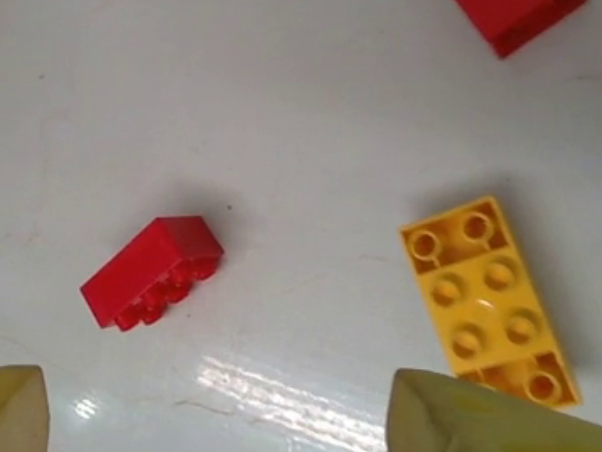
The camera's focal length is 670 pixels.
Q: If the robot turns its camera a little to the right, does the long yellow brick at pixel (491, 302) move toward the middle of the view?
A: yes
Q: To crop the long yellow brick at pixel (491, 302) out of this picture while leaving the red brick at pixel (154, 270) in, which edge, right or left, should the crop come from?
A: right
